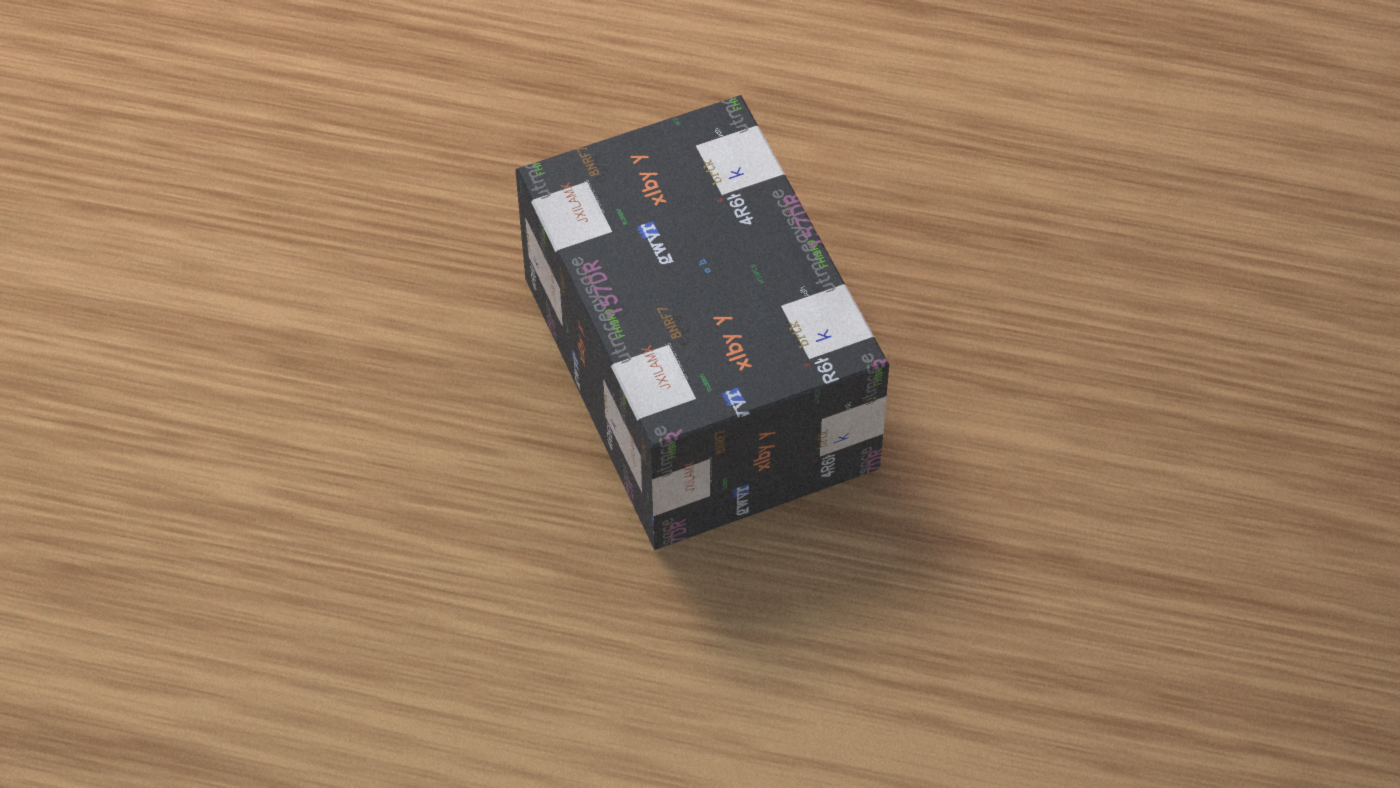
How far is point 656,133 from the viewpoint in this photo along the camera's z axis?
3.131ft

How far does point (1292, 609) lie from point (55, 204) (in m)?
0.442

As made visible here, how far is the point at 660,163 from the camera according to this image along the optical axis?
0.947m

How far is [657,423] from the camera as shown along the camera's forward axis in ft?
2.927

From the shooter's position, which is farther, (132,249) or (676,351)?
(132,249)

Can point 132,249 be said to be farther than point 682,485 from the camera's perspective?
Yes

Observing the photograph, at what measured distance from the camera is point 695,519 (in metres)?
0.933

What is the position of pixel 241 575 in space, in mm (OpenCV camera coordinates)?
(-146, 58, 935)

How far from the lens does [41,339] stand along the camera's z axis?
3.234 feet

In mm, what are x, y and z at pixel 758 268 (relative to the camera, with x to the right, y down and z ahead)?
(18, -40, 924)

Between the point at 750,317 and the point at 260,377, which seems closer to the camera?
the point at 750,317

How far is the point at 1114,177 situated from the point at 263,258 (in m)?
0.296

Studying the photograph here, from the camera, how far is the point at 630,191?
3.088 feet

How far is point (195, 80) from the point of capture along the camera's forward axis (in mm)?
1048

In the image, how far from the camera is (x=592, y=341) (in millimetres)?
920

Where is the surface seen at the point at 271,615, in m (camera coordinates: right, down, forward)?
(-0.136, 0.070, 0.927)

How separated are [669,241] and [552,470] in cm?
8.7

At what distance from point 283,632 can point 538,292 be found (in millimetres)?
146

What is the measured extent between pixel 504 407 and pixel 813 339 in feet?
0.391

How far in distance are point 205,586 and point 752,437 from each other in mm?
182

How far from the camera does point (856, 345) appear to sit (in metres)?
0.908
